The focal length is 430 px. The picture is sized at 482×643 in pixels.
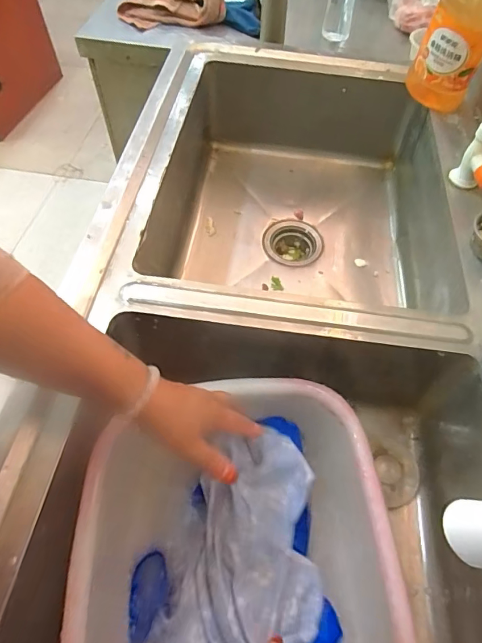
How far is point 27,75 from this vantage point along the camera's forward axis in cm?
191.1

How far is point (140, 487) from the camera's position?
1.835 feet

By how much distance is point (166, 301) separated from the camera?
1.635 feet

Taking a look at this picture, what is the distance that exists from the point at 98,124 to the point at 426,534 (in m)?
1.944

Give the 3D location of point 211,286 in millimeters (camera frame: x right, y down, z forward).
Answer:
(-33, -44, 508)

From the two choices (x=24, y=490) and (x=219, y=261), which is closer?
(x=24, y=490)

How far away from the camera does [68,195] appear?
1.648 meters

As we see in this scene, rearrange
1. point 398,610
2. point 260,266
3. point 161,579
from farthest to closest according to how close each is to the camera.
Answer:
point 260,266 → point 161,579 → point 398,610

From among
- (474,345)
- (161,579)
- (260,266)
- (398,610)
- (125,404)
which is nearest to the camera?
(125,404)

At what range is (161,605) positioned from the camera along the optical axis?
0.507 metres

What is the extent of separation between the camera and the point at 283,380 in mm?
527

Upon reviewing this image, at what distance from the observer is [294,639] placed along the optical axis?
474 mm

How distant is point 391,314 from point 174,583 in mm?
385

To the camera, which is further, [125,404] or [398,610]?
[398,610]

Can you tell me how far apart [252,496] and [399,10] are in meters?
1.082

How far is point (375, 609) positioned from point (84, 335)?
0.431 meters

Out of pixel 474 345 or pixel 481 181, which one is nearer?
pixel 474 345

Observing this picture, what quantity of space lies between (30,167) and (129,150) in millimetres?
1359

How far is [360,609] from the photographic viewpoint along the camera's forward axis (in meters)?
0.511

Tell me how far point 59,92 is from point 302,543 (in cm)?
215.4

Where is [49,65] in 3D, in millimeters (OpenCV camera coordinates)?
(-891, -1201, 1916)

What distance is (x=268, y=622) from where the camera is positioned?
47.8 cm

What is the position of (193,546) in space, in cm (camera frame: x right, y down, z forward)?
(-5.3, 25.6, 54.4)
